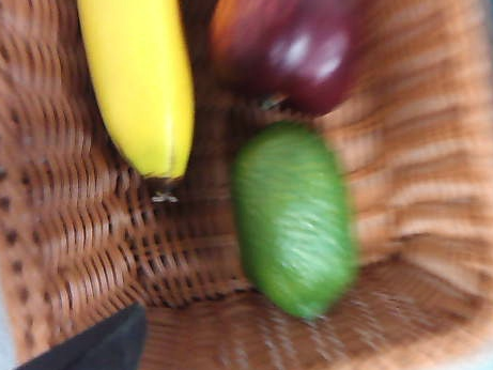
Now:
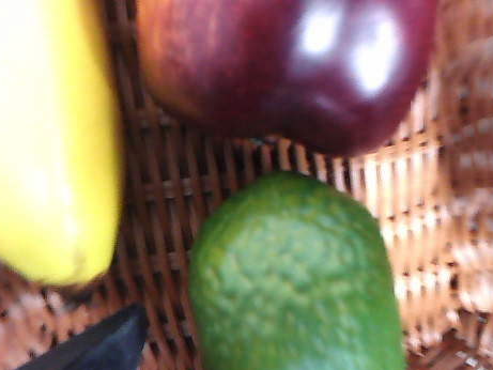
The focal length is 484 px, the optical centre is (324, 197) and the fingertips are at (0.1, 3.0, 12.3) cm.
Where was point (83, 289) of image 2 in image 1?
[169, 184]
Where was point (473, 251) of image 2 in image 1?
[407, 192]
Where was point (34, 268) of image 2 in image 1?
[147, 166]
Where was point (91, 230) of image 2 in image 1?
[178, 146]
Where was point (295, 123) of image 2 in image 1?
[288, 88]
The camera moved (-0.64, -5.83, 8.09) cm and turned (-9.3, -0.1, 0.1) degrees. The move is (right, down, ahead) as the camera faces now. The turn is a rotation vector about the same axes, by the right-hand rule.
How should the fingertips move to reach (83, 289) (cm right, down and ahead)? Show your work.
Same point in image 1: (169, 184)
Lens distortion: small
Corrected for the turn = (169, 184) rotated by (9.3, 0.1, -0.1) degrees = (167, 105)
Disparity in y = 105 − 289 = -184 px
Pixels from centre = 105 − 197 = -92 px
Depth = (focal length × move down − pixels from centre × move ahead) ÷ disparity = (484 × (-5.83) − (-92) × 8.09) ÷ (-184) = (-2821.72 − (-744.28)) ÷ (-184) = -2077.44 ÷ (-184) = 11.3 cm
Right of the camera = (x − centre x) × depth ÷ focal length = (83 − 324) × 11.3 ÷ 484 = -5.6 cm
Down from the camera = (y − centre y) × depth ÷ focal length = (289 − 197) × 11.3 ÷ 484 = 2.1 cm
Offset = (right, down, depth) − fingertips = (-5.6, 2.1, 11.3) − (0.1, 3.0, 12.3) = (-5.7, -0.9, -1.0) cm
Between the fingers? no
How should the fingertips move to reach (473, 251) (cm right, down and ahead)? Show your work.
Same point in image 1: (407, 192)
Lens distortion: small
Corrected for the turn = (407, 192) rotated by (9.3, 0.1, -0.1) degrees = (409, 112)
Disparity in y = 112 − 251 = -139 px
Pixels from centre = 112 − 197 = -85 px
Depth = (focal length × move down − pixels from centre × move ahead) ÷ disparity = (484 × (-5.83) − (-85) × 8.09) ÷ (-139) = (-2821.72 − (-687.65)) ÷ (-139) = -2134.07 ÷ (-139) = 15.4 cm
Right of the camera = (x − centre x) × depth ÷ focal length = (473 − 324) × 15.4 ÷ 484 = 4.7 cm
Down from the camera = (y − centre y) × depth ÷ focal length = (251 − 197) × 15.4 ÷ 484 = 1.7 cm
Offset = (right, down, depth) − fingertips = (4.7, 1.7, 15.4) − (0.1, 3.0, 12.3) = (4.6, -1.3, 3.1) cm
Between the fingers? no
